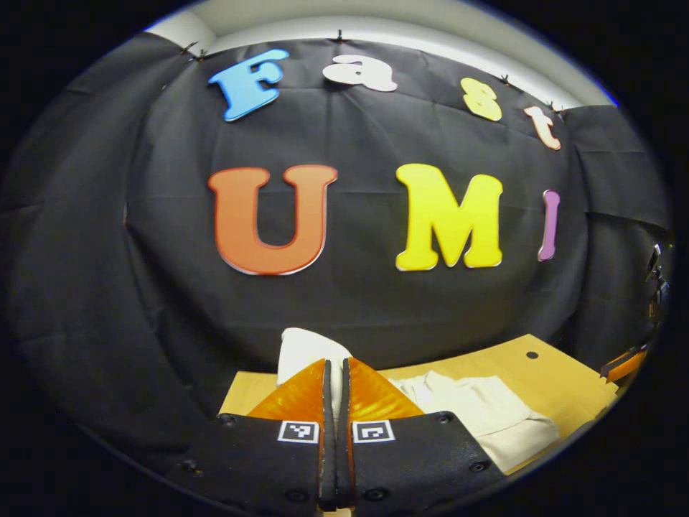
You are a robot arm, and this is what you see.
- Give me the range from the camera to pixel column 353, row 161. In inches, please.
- roughly 19.2 in
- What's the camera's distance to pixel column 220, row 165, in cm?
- roughly 44.4 cm
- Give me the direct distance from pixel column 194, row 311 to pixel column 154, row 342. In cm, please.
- roughly 19.8 cm
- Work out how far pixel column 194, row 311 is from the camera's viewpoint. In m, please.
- roughly 0.482 m
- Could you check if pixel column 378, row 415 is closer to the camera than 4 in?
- yes
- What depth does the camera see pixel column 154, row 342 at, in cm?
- roughly 44.1 cm
